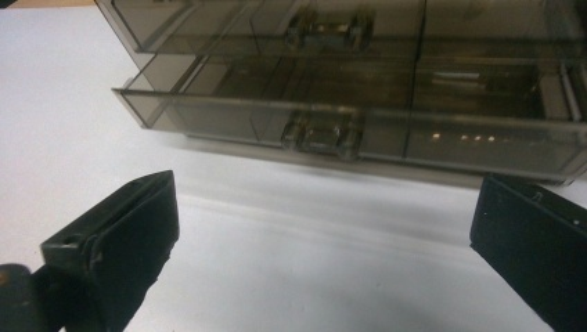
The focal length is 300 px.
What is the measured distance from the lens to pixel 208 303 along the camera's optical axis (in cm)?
15.1

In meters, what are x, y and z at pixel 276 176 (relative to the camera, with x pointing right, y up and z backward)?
(-0.011, -0.007, -0.190)

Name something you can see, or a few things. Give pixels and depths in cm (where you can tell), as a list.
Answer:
- drawer handle [319, 130]: 16.1 cm
- smoky clear-plastic drawer box [360, 83]

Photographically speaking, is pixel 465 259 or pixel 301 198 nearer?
pixel 465 259

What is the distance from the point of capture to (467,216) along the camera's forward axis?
0.507ft

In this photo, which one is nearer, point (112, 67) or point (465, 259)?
point (465, 259)

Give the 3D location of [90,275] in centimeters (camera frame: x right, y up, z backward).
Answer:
(-3.9, -2.1, -5.7)

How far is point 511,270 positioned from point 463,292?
0.223 feet

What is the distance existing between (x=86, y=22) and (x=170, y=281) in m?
0.391

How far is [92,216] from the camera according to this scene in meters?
0.065

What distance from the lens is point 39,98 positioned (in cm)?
29.5

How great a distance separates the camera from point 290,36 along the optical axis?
0.413 feet

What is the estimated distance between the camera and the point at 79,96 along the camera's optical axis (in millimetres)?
285

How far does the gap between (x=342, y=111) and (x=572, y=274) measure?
105mm

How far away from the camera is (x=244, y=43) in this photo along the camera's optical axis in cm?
14.3

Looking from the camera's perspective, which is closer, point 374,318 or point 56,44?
point 374,318

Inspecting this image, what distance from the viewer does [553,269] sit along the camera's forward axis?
0.067 m

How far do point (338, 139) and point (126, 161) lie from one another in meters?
0.160
